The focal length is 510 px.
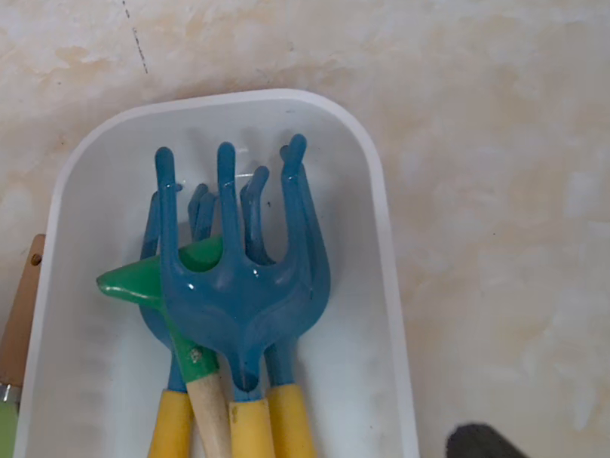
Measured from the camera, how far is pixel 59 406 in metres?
0.229

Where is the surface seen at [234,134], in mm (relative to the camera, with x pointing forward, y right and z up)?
(271, -39, 48)

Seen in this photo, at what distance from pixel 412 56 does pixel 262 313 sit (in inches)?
7.42

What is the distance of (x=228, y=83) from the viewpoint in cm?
33.6

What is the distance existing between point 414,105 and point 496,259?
95mm

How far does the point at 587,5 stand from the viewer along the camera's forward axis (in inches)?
13.15

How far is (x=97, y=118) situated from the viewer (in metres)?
0.335

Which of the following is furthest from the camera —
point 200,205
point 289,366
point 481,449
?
point 200,205

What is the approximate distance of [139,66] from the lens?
346mm

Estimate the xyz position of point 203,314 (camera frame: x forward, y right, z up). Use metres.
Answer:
(0.227, -0.047, -0.035)

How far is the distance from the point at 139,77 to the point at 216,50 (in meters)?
0.058

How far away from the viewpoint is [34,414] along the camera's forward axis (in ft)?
0.696

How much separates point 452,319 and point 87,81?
28.0cm

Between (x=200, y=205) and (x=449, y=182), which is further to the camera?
(x=449, y=182)

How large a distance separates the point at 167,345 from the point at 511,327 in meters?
0.171

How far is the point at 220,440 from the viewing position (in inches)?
9.38

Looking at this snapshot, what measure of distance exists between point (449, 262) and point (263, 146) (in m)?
0.113

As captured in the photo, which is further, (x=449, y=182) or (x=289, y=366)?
(x=449, y=182)

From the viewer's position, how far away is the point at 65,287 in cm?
24.1

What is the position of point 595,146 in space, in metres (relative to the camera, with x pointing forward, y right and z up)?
(0.306, 0.151, 0.044)

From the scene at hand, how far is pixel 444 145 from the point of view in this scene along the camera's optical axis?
0.311 m

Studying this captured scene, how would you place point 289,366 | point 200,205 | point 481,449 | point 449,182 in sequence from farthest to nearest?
point 449,182, point 200,205, point 289,366, point 481,449

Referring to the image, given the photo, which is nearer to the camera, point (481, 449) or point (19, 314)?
point (481, 449)
